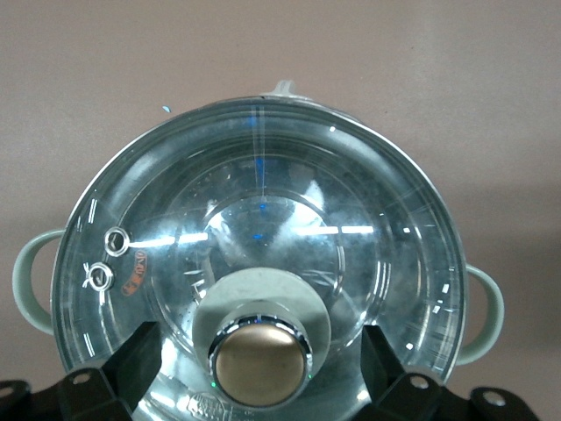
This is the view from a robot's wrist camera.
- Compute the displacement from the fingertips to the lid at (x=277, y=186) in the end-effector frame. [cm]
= right by 0.7 / up by 7.5 / forward by 2.6
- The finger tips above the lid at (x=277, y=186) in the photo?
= no
